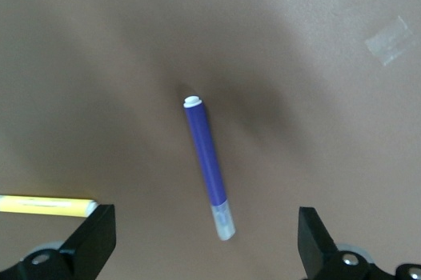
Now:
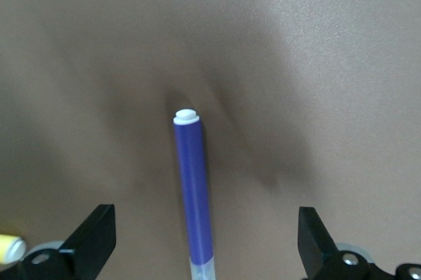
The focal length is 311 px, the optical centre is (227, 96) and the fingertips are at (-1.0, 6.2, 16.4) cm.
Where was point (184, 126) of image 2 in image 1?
[191, 108]
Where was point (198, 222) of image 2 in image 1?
[211, 173]
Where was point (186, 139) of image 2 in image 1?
[194, 118]
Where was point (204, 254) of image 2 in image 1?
[219, 197]
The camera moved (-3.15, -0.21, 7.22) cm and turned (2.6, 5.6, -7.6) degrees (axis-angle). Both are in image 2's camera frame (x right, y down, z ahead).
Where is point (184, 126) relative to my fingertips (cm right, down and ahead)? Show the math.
Match in image 1: (191, 108)
Lens distortion: small
With the camera's turn undone = (191, 108) rotated by (-2.6, -5.6, 7.6) degrees = (157, 115)
Parallax in x = 157 - 184 = -27 px
Pixels from centre = 157 - 227 = -70 px
Depth = (focal length * move right - pixels from centre * move ahead) / parallax = (311 * (-3.15) - (-70) * 7.22) / (-27) = (-979.65 - (-505.4)) / (-27) = -474.25 / (-27) = 17.6 cm
Right of the camera = (x - centre x) * depth / focal length = (184 - 227) * 17.6 / 311 = -2.4 cm
Down from the camera = (y - centre y) * depth / focal length = (126 - 96) * 17.6 / 311 = 1.7 cm
From the fingertips = (right, down, depth) - fingertips = (-2.4, 1.7, 17.6) - (-1.0, 6.2, 16.4) = (-1.4, -4.5, 1.2) cm
Between the fingers? no
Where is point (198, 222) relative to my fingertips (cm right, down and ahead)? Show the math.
Match in image 1: (211, 173)
Lens distortion: small
With the camera's turn undone = (211, 173) rotated by (-2.6, -5.6, 7.6) degrees = (169, 184)
Parallax in y = 184 - 222 = -38 px
Pixels from centre = 184 - 96 = 88 px
Depth = (focal length * move down - pixels from centre * move ahead) / parallax = (311 * (-0.21) - 88 * 7.22) / (-38) = (-65.31 - 635.36) / (-38) = -700.67 / (-38) = 18.4 cm
Right of the camera = (x - centre x) * depth / focal length = (198 - 227) * 18.4 / 311 = -1.7 cm
Down from the camera = (y - centre y) * depth / focal length = (222 - 96) * 18.4 / 311 = 7.5 cm
From the fingertips = (right, down, depth) - fingertips = (-1.7, 7.5, 18.4) - (-1.0, 6.2, 16.4) = (-0.7, 1.3, 2.0) cm
Between the fingers? no
